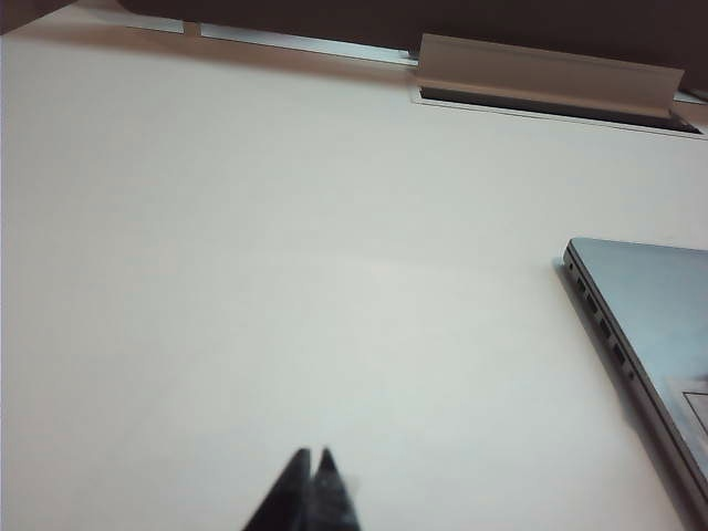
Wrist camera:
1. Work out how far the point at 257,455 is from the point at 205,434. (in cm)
Around 2.6 cm, point to point.
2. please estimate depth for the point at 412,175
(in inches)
18.1 in from the camera.
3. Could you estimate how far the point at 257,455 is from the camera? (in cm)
It's about 22.3 cm away.
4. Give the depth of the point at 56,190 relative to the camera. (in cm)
The camera is 36.7 cm from the point at 56,190.
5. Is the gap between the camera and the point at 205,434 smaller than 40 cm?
Yes.
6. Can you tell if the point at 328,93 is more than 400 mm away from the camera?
Yes.
